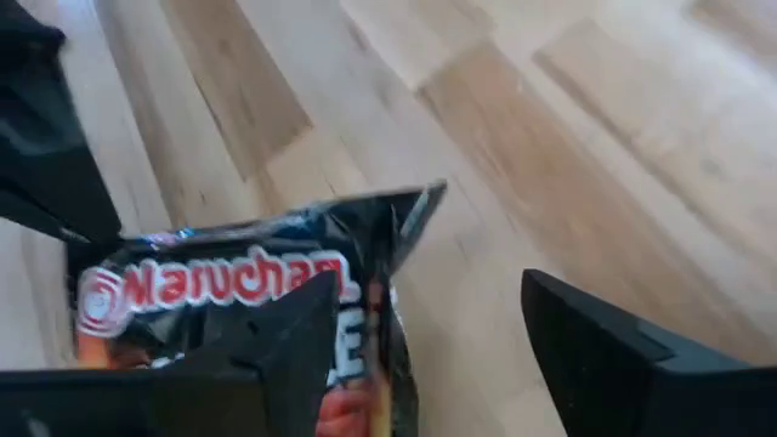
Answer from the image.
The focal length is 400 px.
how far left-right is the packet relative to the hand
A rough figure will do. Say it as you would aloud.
Eight centimetres to the left.
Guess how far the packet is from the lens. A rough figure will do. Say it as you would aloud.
Thirteen centimetres.
